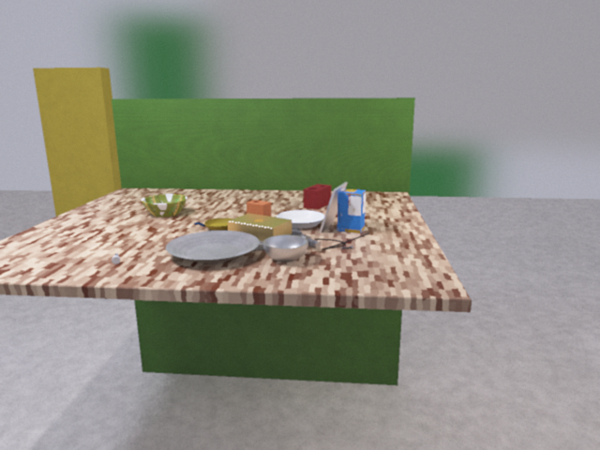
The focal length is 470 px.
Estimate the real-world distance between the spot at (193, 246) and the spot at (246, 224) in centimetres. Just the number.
15.3
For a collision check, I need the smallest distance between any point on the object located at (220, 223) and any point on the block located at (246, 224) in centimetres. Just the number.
1.9
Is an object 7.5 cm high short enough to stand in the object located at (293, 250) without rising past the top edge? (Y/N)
N.
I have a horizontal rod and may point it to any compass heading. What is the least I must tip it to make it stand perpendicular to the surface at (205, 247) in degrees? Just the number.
89
